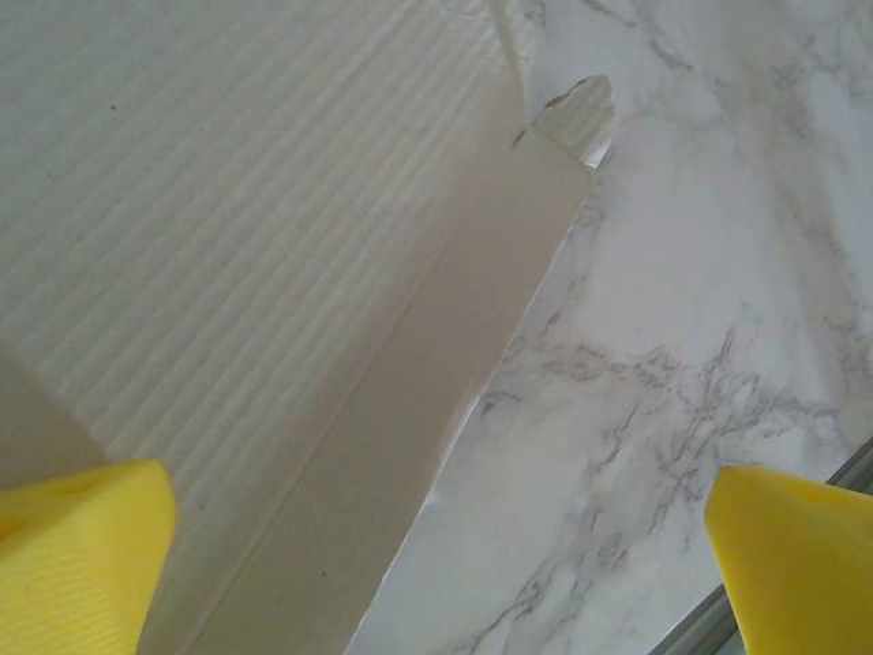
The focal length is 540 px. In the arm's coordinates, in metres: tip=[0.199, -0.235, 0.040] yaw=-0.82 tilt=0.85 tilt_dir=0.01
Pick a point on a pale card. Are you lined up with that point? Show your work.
Pale card: pixel (218, 232)
Where the gripper would land, going straight down: (356, 465)
Error right in the image ≈ -0.031 m
Error up in the image ≈ 0.048 m
Image right, in the arm's axes = (cos(yaw), sin(yaw)) = (cos(-0.82), sin(-0.82)) = (0.682, -0.731)
Image up, in the arm's axes = (-sin(yaw), cos(yaw)) = (0.731, 0.682)
Move = error right × image right + error up × image up = -0.031 × (0.682, -0.731) + 0.048 × (0.731, 0.682) = (0.014, 0.055) m
Goal = tip + move = (0.199, -0.235) + (0.014, 0.055) = (0.213, -0.180) m
Distance to move = √(0.014² + 0.055²) = 0.057 m
Lined up (within 0.02 m)? 0.057 ≥ 0.02, so no
